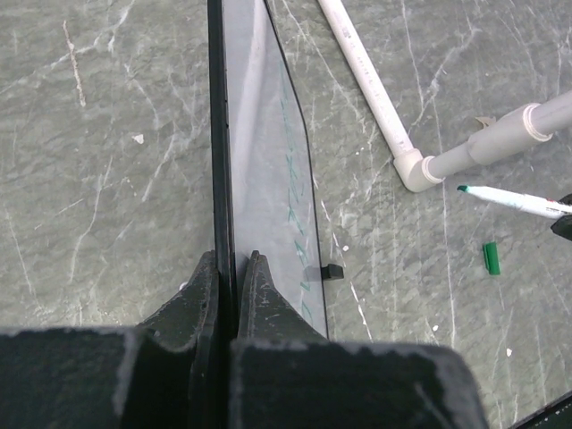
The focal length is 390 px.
Can you tell how far the surface at (460, 317) is from the camera? About 478 millimeters
Estimate the distance from the camera to the surface at (454, 69). About 579 millimeters
What is the distance between the camera and the surface at (237, 91)? About 152 millimeters
Give me the direct distance from the surface at (454, 69) to the surface at (14, 292). About 618 millimeters
Depth of the surface at (441, 129) from the viewer? About 542 millimeters
